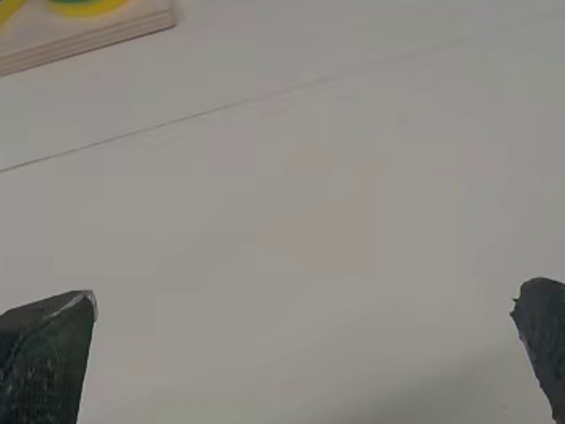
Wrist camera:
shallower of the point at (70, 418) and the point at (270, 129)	the point at (70, 418)
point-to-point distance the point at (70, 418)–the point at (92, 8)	26.9 centimeters
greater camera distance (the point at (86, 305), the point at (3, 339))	the point at (86, 305)
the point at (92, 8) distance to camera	31.3 centimeters
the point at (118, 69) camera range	30.2 centimeters
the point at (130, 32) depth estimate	31.1 centimeters
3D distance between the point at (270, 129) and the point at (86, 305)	17.7 centimeters
